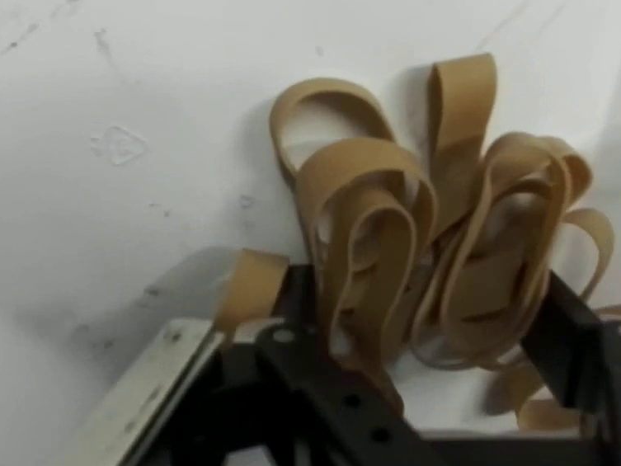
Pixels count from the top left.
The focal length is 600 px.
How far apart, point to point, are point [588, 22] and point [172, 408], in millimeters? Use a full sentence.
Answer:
Measured in 3D, the distance from point [588, 22] to point [172, 408] is 127 millimeters.
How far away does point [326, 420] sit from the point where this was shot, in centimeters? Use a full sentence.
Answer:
The distance between the lens and point [326, 420] is 9.1 centimeters.
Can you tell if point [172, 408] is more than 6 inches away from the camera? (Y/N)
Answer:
N
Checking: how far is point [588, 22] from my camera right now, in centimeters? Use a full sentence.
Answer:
Point [588, 22] lies at roughly 14.4 centimeters from the camera.
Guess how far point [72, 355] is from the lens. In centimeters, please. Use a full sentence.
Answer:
The distance between the lens and point [72, 355] is 17.2 centimeters.
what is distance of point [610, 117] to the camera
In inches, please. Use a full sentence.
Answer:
Point [610, 117] lies at roughly 6.1 inches from the camera.
